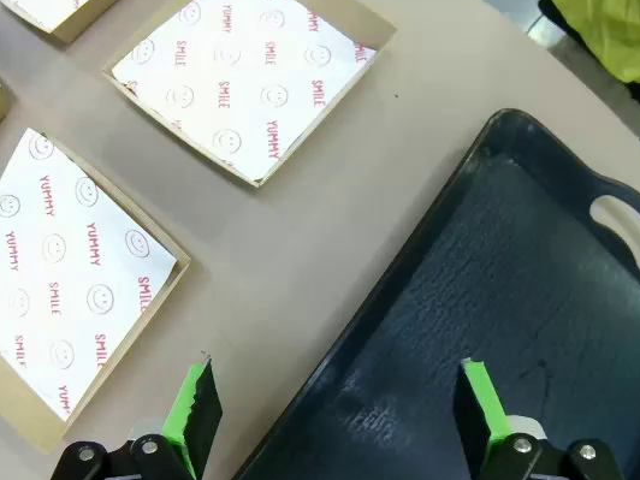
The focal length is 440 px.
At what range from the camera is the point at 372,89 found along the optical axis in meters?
0.28

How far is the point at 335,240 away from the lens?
261mm

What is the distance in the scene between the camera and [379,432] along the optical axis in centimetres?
23.6

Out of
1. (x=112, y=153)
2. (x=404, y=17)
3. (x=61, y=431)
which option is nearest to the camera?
(x=61, y=431)

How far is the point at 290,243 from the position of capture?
10.15 inches

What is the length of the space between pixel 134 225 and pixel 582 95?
0.36 meters

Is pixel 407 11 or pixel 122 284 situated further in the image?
pixel 407 11

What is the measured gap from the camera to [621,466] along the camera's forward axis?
249 mm

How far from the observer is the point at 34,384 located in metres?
0.22

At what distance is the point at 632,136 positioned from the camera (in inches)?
12.39

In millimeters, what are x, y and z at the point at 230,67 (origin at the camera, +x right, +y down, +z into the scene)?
(-61, -117, 276)

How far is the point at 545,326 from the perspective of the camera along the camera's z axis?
0.26 metres

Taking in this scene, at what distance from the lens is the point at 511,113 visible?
26.2 centimetres

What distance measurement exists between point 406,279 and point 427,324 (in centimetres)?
3.0

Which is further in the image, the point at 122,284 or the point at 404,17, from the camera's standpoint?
the point at 404,17

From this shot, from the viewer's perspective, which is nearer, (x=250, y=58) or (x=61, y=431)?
(x=61, y=431)

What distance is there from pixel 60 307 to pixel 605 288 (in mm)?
375

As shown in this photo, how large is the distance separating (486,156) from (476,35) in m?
0.11

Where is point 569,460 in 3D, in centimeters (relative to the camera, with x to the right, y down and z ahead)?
(5.6, 4.9, 7.8)

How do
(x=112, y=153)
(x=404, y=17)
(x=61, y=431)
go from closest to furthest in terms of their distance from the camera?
(x=61, y=431) < (x=112, y=153) < (x=404, y=17)

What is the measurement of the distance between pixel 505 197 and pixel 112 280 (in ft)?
0.85

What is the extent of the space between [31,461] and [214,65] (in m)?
0.29

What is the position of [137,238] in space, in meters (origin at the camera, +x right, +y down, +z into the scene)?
(-0.107, -0.001, 0.240)
